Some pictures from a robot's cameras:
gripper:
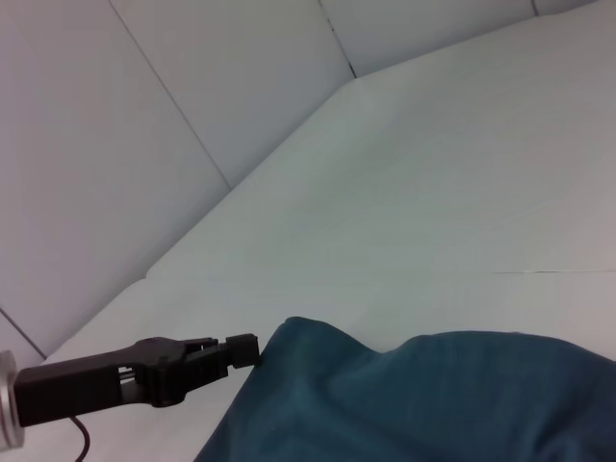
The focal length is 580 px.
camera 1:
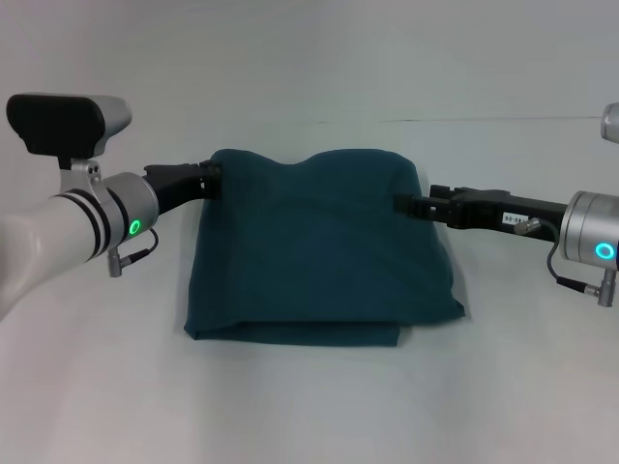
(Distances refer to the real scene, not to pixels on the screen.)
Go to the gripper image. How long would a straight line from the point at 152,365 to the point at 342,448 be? 13.0 centimeters
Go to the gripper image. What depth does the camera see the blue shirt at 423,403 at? 35.7 centimeters
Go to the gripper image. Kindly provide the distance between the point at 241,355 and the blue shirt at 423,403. 13.9 centimeters
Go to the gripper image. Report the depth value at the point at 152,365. 37.4 centimeters
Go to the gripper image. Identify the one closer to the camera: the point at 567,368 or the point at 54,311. the point at 567,368
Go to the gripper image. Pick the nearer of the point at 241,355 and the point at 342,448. the point at 342,448
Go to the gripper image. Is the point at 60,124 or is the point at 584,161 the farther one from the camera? the point at 60,124
